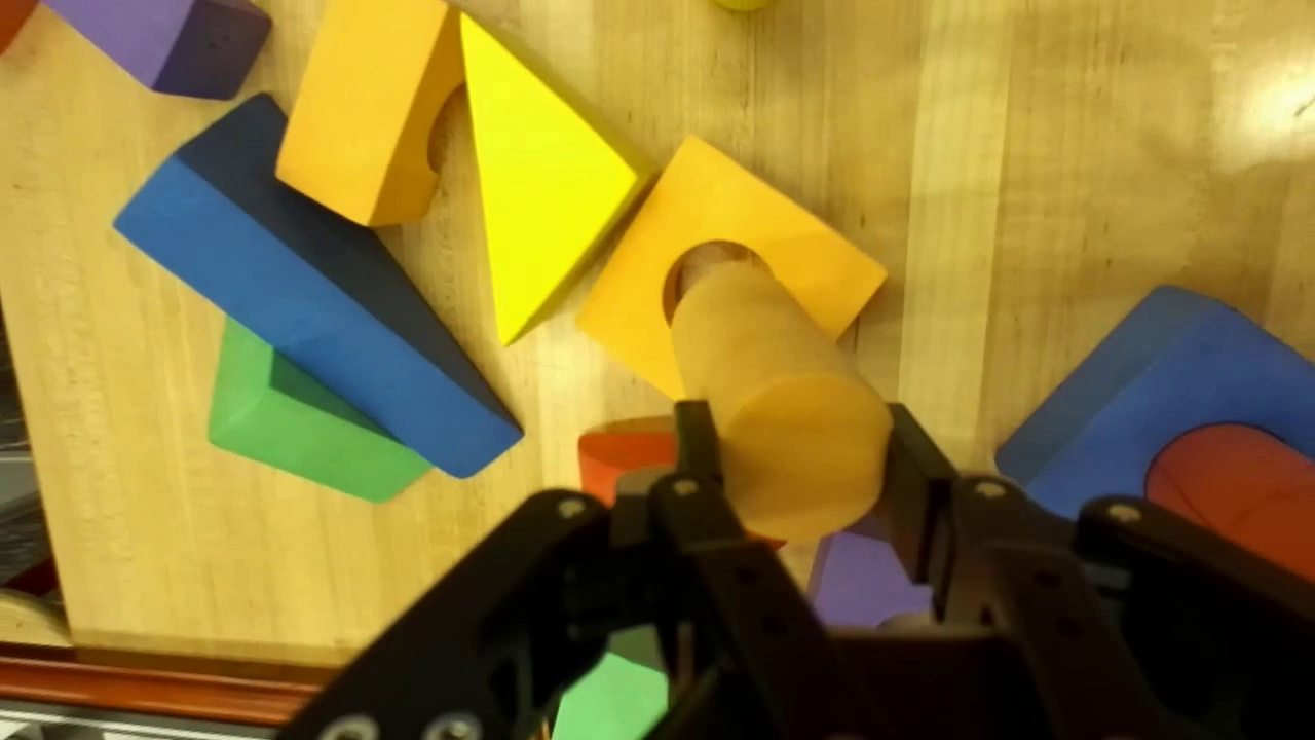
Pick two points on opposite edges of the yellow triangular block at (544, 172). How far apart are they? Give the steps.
Physical size ≈ 5.2 cm
Opposite edges: (480, 180), (644, 160)
Size in the image = sqrt((644 - 480)^2 + (180 - 160)^2) = 165 px
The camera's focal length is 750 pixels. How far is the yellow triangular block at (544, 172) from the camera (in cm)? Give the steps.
Distance = focal length * physical size / size in the image = 750 * 5.2 / 165 = 23.6 cm
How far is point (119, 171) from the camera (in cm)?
31.4
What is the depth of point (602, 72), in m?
0.26
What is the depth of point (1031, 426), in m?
0.25
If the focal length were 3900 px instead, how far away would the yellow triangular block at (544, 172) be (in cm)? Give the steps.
Distance = focal length * physical size / size in the image = 3900 * 5.2 / 165 = 122.9 cm
